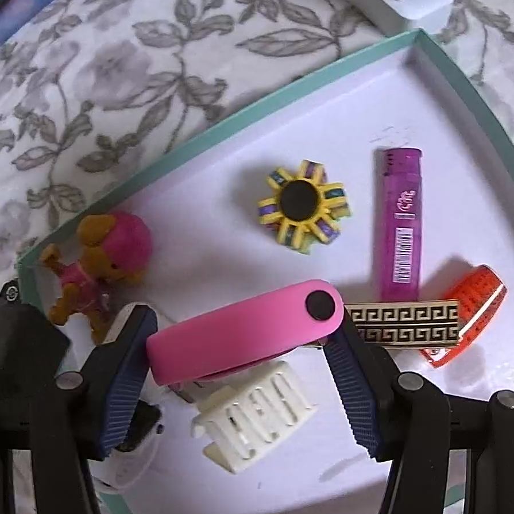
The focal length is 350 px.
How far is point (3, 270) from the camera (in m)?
0.25
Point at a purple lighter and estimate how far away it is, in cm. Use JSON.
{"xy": [400, 217], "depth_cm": 15.9}
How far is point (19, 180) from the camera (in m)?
0.26
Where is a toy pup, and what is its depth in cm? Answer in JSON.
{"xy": [115, 240], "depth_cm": 17.6}
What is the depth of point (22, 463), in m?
0.22
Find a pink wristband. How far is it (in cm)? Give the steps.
Position in the image: (221, 341)
Edges: (235, 303), (255, 363)
Apparent size = √((255 − 235)² + (363 − 303)²) = 63 px
Actual size ≈ 1.6 cm
Distance from the camera = focal length × actual size ÷ apparent size = 350 × 1.6 ÷ 63 = 8.9 cm
